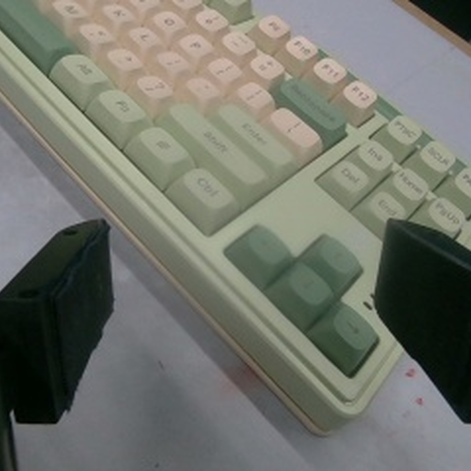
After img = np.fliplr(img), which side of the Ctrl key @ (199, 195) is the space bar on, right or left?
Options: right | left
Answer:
right
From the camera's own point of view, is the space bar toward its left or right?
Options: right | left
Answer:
left
